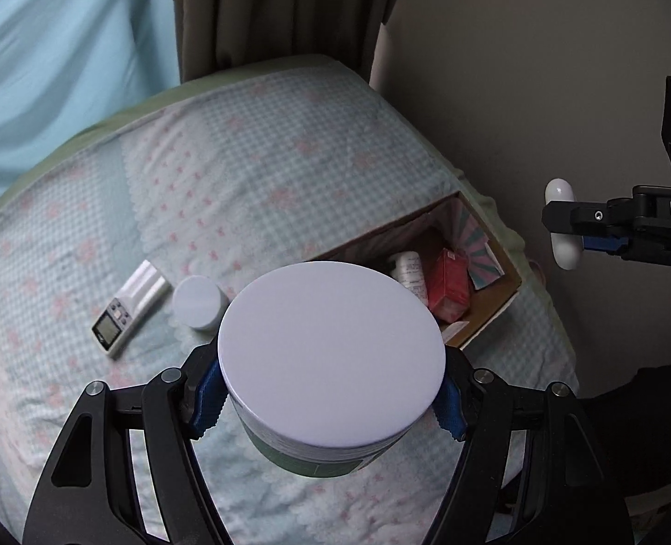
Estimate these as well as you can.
Can you measure the box located at x=502, y=305 to the checked bedspread located at x=259, y=171?

0.430 m

distance from camera to the box located at x=502, y=305?

0.333 m

Which is the far one, the case located at x=567, y=252 or the remote control located at x=129, y=310?

the remote control

The small white jar located at x=199, y=303 from pixel x=237, y=95, distance?

0.456 m

I'd like the distance from the camera to the round white-lidded jar located at x=331, y=357.

0.075 m

